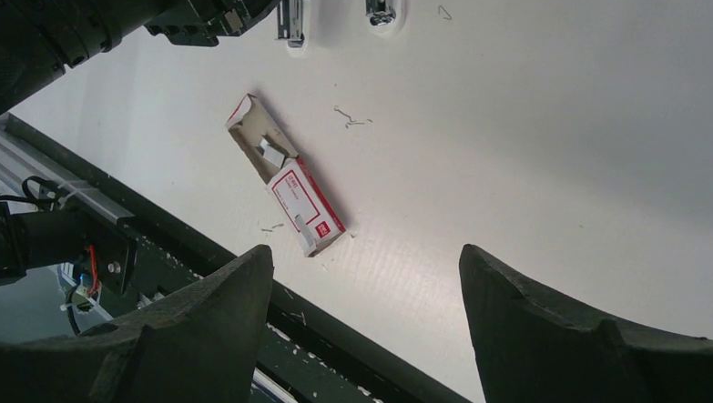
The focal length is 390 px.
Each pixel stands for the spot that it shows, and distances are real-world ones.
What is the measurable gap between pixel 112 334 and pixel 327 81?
25.8cm

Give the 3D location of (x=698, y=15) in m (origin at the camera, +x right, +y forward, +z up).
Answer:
(0.170, 0.187, 0.093)

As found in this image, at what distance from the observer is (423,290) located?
0.891ft

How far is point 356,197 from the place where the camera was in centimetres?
29.4

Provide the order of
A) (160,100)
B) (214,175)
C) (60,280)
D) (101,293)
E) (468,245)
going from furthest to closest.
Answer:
(60,280) → (101,293) → (160,100) → (214,175) → (468,245)

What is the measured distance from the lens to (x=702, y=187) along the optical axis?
19.1 cm

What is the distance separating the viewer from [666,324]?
202 millimetres

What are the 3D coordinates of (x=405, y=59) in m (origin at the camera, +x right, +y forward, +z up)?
(0.034, 0.266, 0.097)

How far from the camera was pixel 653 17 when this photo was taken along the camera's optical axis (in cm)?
19.7

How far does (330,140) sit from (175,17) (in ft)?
0.434

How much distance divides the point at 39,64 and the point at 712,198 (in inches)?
12.30

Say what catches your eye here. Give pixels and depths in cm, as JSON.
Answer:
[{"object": "white table", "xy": [574, 125], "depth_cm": 21.8}]

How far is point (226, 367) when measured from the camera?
0.329 ft

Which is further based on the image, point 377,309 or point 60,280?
point 60,280

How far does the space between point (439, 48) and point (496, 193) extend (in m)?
0.101

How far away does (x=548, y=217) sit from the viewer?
8.98 inches

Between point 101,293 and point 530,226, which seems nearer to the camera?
point 530,226

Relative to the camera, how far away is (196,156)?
379 millimetres
